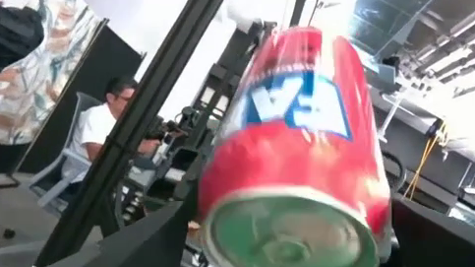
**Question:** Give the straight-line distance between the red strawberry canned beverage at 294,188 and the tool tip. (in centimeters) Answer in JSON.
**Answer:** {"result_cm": 2.5}

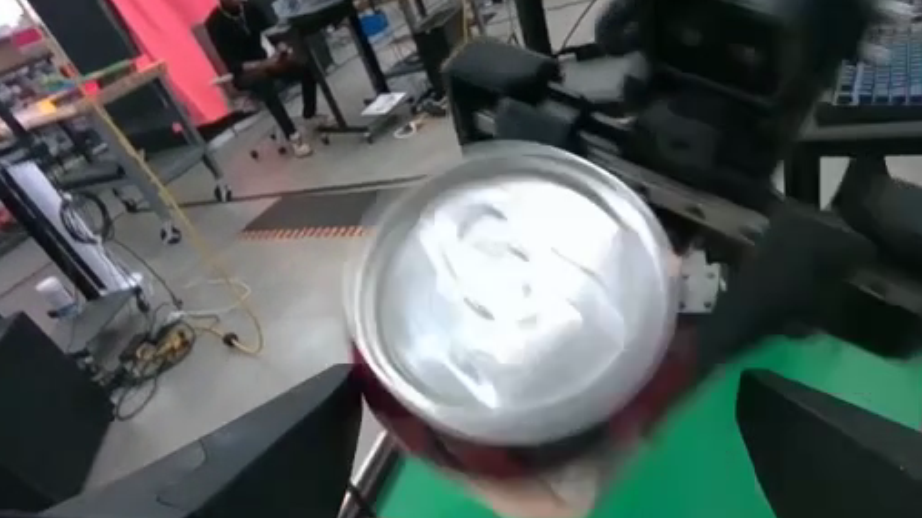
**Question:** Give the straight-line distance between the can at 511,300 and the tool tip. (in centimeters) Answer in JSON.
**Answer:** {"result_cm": 1.9}

